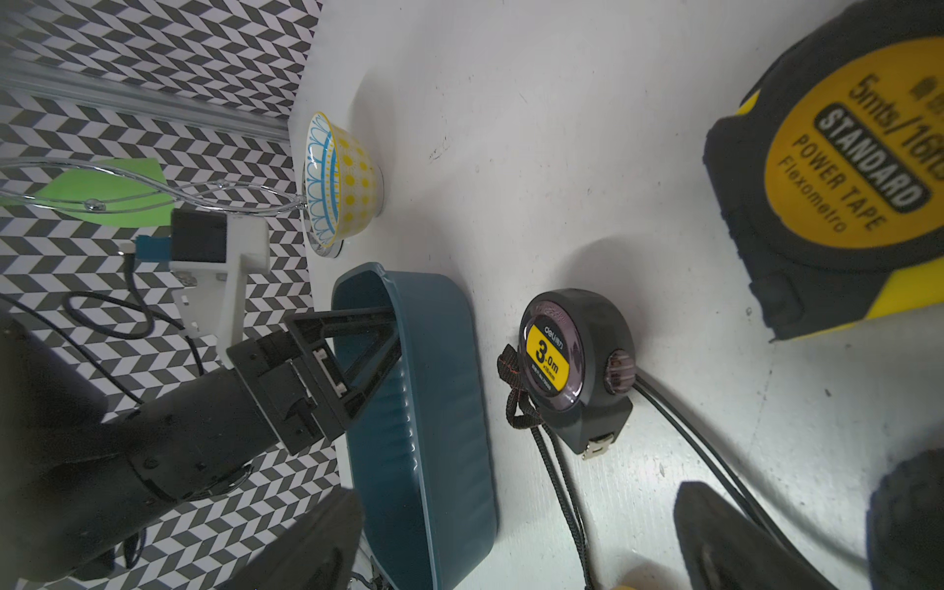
Query: Left/right offset of the black tape measure at column 566, row 357 with respect to the end effector, in millimetres?
Result: Right: 28 millimetres.
Query: From the tips of the fingers, how far forward along the approach axis is the black tape measure at column 566, row 357, in millimetres?
Result: 55 millimetres.
